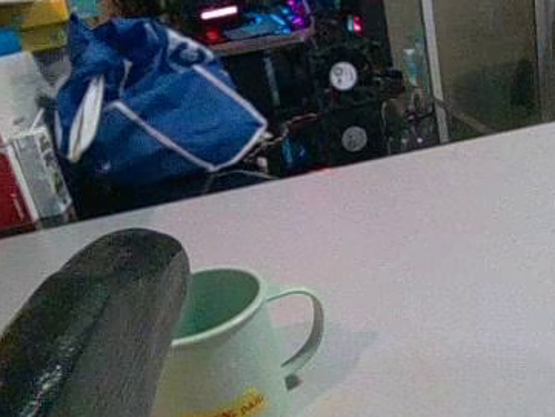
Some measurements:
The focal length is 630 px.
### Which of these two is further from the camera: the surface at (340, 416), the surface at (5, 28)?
the surface at (5, 28)

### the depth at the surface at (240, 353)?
324 millimeters

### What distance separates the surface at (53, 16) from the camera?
890 millimeters

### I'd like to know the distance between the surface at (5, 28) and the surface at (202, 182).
341 millimeters

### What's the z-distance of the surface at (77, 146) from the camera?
796 millimeters

